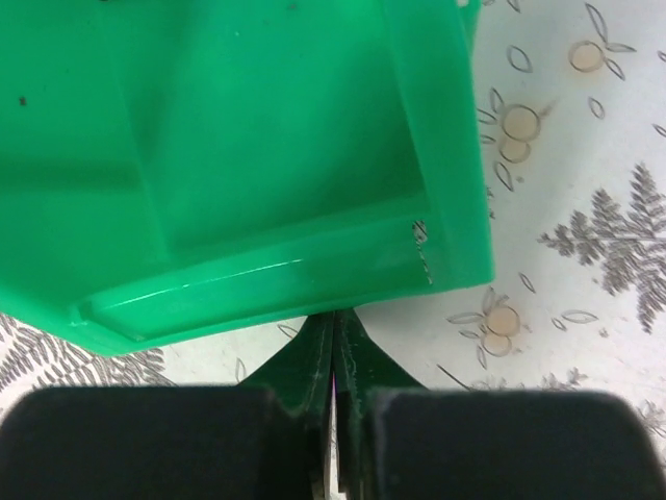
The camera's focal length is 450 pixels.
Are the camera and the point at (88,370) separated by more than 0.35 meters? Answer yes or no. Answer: No.
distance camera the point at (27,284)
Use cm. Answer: 11.2 centimeters.
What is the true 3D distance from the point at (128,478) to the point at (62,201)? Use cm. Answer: 11.9 centimeters.
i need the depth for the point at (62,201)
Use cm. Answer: 12.7 centimeters.
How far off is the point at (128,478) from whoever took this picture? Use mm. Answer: 30 millimeters.
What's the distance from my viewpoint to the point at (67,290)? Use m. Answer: 0.122 meters.
